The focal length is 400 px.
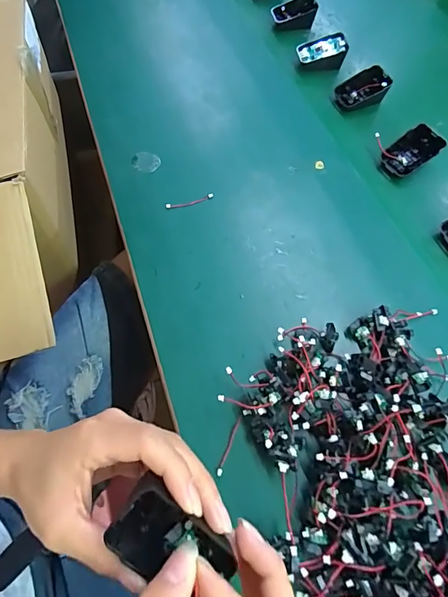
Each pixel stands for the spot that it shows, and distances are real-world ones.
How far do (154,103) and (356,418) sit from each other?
442 mm

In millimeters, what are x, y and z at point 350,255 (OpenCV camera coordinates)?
(138, -56, 461)

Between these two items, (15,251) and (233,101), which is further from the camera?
(233,101)

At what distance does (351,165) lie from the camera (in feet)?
1.642

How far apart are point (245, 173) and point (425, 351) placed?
26.6 cm

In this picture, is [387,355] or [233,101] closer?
[387,355]

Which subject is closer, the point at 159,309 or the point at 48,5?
the point at 159,309

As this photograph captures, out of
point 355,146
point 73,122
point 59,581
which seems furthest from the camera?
point 73,122

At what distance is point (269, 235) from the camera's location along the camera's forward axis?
1.495 feet

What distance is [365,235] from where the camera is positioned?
0.470 m

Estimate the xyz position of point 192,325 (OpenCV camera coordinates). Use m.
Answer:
(-0.035, 0.020, 0.428)

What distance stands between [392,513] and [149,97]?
52.0 cm

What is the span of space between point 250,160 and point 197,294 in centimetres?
19.0

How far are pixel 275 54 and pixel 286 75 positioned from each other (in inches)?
1.87

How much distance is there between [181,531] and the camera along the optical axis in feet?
0.895

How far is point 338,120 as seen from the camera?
530mm

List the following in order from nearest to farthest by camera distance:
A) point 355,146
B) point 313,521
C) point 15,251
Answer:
point 313,521, point 15,251, point 355,146

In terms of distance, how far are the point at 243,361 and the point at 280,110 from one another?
1.121ft

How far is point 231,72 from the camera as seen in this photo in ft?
1.738

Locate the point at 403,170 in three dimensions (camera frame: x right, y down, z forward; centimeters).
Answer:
(21.9, -16.4, 48.8)

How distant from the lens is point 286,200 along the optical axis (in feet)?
1.553

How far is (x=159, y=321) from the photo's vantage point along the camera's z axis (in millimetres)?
428

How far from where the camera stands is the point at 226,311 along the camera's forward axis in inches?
17.02
